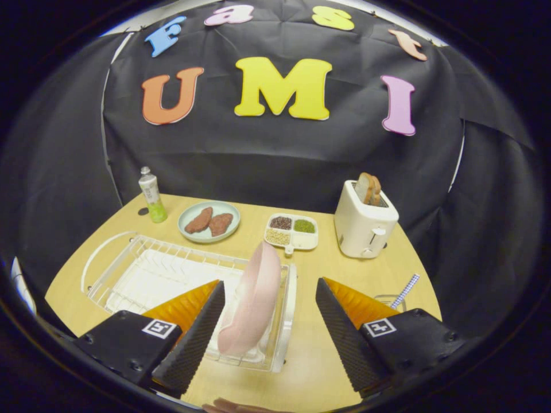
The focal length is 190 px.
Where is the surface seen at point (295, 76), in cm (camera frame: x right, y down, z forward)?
(7.8, -55.1, 50.6)

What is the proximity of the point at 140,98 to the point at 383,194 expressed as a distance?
3.564ft

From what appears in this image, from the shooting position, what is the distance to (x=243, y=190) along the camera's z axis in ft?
2.54

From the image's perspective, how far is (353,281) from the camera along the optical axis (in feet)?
1.34

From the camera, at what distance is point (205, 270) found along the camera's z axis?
39.1cm

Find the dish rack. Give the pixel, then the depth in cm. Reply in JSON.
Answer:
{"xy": [128, 270], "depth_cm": 33.5}

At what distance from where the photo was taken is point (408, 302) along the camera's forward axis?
319mm

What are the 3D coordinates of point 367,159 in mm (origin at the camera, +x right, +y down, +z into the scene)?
(370, -220, 655)

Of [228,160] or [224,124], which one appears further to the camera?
[228,160]

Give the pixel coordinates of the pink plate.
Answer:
(253,301)

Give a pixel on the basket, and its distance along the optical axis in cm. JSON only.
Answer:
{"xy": [387, 299], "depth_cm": 33.5}

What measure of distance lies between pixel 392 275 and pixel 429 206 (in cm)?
60.4

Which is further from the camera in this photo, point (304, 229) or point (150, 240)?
point (304, 229)

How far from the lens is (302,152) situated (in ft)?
2.20

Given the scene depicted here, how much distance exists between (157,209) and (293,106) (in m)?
0.64

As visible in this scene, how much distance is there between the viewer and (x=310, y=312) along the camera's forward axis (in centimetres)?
33.0

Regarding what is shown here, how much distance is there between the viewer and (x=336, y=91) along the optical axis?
1.726 feet

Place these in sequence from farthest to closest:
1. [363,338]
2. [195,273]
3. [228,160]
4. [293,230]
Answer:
[228,160]
[293,230]
[195,273]
[363,338]

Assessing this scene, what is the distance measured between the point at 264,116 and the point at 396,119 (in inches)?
20.94

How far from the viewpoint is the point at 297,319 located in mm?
314
